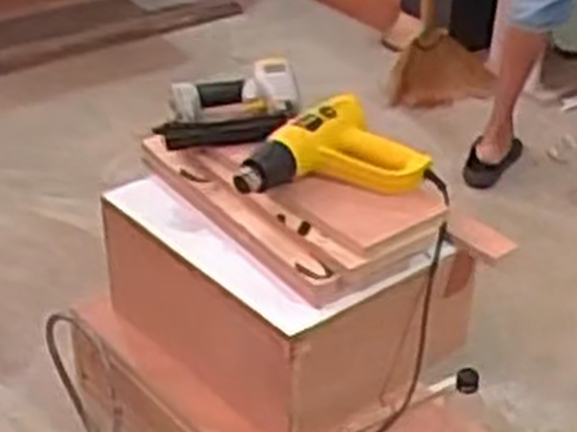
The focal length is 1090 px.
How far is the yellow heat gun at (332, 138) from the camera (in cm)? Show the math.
Edge pixels: (237, 169), (430, 168)
Actual size ≈ 28.7 cm
Size in pixels = √((430 - 237)² + (169 - 168)²) = 193 px
Distance = focal length × actual size / size in pixels = 1090 × 28.7 / 193 = 162.1 cm
